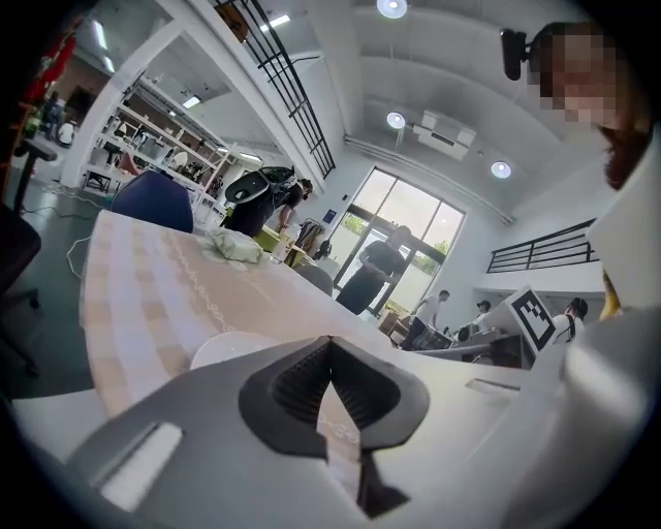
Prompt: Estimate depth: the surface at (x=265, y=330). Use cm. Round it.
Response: roughly 24 cm

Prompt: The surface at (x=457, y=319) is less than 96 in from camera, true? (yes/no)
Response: no

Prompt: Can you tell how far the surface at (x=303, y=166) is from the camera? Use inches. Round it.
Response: roughly 145 in

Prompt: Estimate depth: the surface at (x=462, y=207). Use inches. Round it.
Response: roughly 148 in

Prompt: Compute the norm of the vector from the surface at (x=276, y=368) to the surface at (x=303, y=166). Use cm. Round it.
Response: roughly 448 cm

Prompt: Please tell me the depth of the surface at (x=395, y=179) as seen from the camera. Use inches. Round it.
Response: roughly 178 in

